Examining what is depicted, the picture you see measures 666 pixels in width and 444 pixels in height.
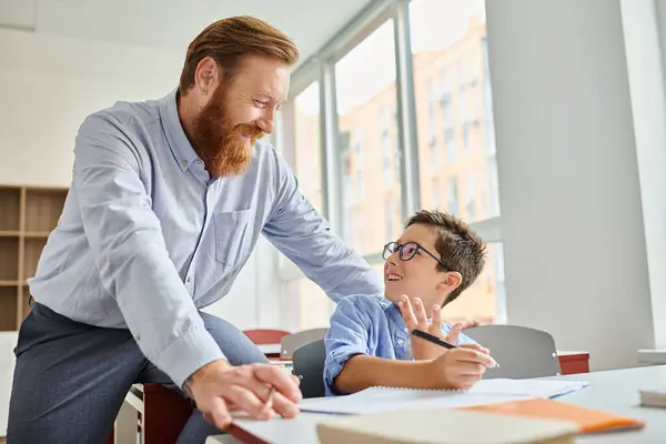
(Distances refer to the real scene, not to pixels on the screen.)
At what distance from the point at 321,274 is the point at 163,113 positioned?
612 mm

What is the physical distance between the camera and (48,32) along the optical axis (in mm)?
4918

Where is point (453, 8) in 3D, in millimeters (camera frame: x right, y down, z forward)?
(739, -1311, 3980)

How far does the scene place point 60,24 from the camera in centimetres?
480

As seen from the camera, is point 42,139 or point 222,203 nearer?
point 222,203

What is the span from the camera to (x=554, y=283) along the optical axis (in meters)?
2.65

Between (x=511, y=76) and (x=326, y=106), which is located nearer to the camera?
(x=511, y=76)

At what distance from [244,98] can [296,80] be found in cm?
436

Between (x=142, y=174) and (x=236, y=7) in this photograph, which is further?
(x=236, y=7)

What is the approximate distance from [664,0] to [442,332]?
5.85 ft

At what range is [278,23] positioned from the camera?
189 inches

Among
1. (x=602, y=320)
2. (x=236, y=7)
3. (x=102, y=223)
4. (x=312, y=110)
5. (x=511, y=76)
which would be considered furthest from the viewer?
(x=312, y=110)

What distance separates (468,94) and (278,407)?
3.21 meters

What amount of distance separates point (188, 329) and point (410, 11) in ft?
12.0

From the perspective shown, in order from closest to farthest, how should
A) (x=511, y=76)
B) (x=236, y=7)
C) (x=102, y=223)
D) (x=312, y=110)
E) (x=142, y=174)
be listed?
1. (x=102, y=223)
2. (x=142, y=174)
3. (x=511, y=76)
4. (x=236, y=7)
5. (x=312, y=110)

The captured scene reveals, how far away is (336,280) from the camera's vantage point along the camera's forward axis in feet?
5.87

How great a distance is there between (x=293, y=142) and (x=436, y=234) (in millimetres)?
4558

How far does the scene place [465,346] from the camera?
102 centimetres

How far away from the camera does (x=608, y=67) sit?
95.5 inches

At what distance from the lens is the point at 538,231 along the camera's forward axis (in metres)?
2.74

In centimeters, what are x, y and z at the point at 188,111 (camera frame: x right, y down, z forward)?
(-36, -28, 163)

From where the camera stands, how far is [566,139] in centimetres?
262

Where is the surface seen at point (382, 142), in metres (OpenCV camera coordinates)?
(0.35, -0.57, 4.64)
